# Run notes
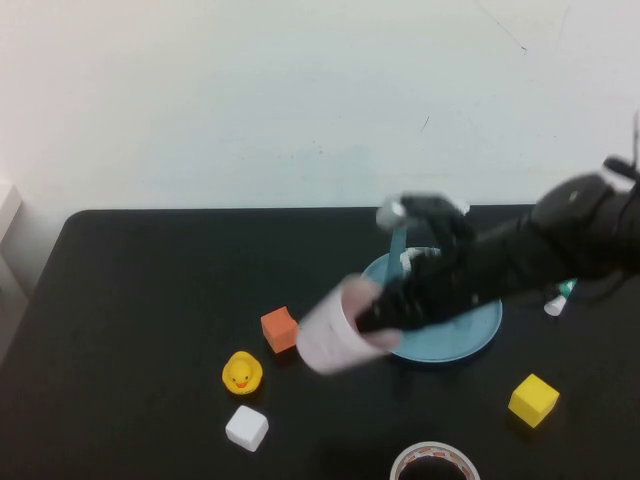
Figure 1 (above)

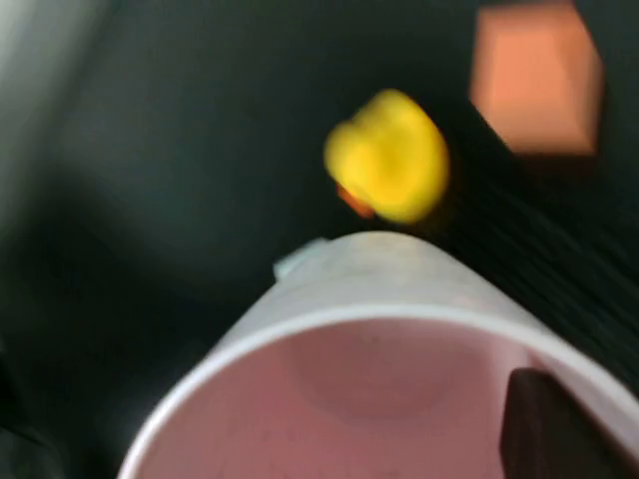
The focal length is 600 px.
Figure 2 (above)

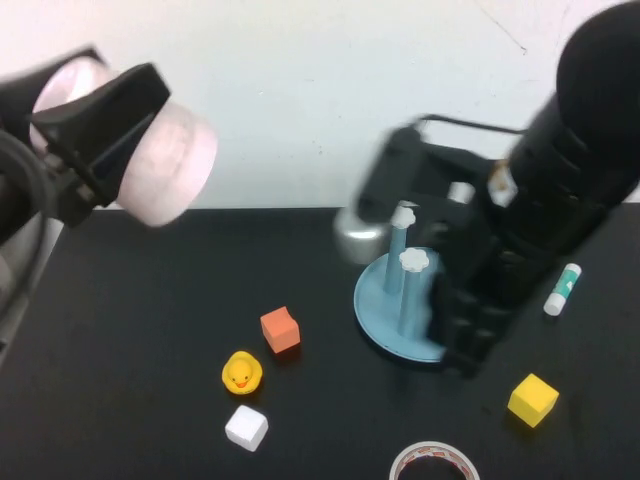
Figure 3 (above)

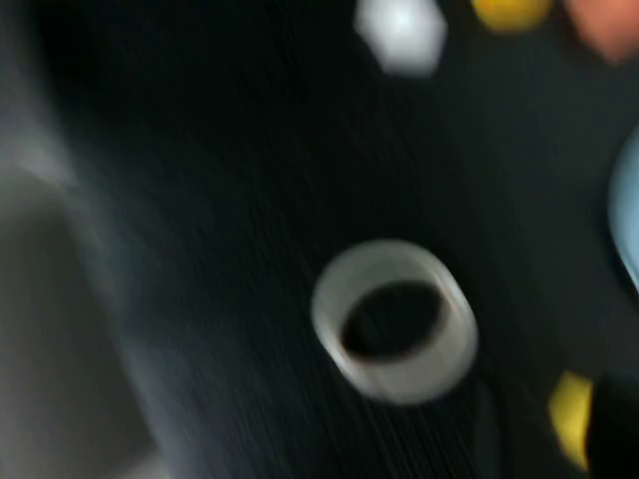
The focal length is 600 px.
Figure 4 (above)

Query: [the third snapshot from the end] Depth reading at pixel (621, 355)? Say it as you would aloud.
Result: twenty-seven centimetres
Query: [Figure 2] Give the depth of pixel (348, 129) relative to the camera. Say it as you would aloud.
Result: thirty-eight centimetres
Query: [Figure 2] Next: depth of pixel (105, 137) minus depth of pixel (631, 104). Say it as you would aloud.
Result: twenty-two centimetres
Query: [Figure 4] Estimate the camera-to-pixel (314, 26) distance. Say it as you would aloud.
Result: forty-two centimetres
